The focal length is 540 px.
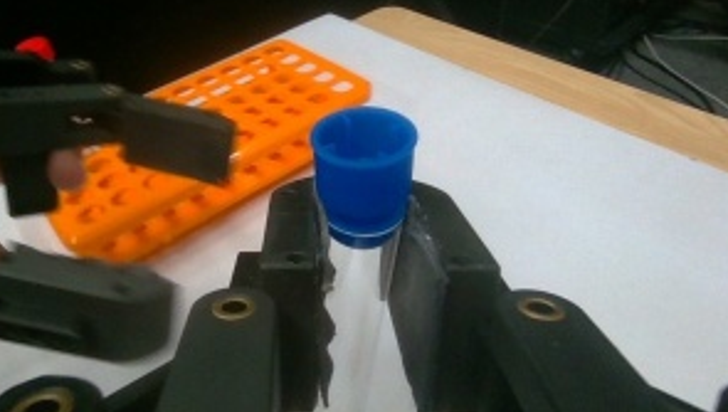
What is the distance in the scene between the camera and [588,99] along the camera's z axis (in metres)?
0.488

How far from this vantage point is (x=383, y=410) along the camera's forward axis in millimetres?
266

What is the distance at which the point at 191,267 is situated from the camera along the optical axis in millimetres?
337

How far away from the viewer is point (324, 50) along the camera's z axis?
548mm

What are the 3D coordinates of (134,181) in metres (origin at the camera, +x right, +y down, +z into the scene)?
(-0.147, -0.016, 0.328)

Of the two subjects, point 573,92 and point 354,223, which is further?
point 573,92

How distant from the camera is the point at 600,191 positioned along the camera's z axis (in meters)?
0.377

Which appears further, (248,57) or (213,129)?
(248,57)

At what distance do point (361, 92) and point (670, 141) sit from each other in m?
0.245

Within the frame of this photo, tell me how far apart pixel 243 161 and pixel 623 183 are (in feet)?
0.838

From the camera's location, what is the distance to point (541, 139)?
0.422 m

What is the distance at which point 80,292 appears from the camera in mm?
100

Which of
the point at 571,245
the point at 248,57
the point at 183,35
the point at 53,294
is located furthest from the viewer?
the point at 183,35

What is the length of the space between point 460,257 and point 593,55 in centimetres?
171.9

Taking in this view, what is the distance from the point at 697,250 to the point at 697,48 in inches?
68.05

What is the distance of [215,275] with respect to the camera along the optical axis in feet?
1.089

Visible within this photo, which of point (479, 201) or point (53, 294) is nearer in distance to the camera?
point (53, 294)

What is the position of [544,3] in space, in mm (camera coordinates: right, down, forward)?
(478, -545, 1489)

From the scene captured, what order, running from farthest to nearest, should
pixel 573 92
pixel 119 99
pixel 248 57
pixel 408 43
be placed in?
1. pixel 408 43
2. pixel 573 92
3. pixel 248 57
4. pixel 119 99

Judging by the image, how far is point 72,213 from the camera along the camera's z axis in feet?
1.014

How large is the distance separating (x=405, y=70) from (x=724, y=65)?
62.01 inches

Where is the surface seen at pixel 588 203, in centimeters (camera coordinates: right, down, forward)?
(14.5, -0.2, 36.9)

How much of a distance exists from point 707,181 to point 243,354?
404mm
